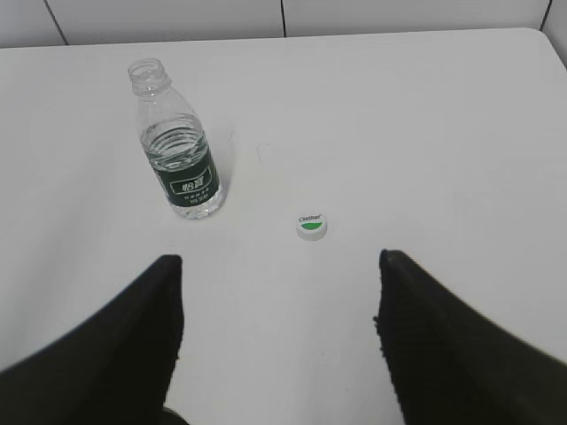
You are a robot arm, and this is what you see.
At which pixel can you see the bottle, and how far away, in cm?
(175,141), 39.3 cm
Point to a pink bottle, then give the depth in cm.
no pink bottle in view
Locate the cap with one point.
(312,226)
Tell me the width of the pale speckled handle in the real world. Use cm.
not in the image
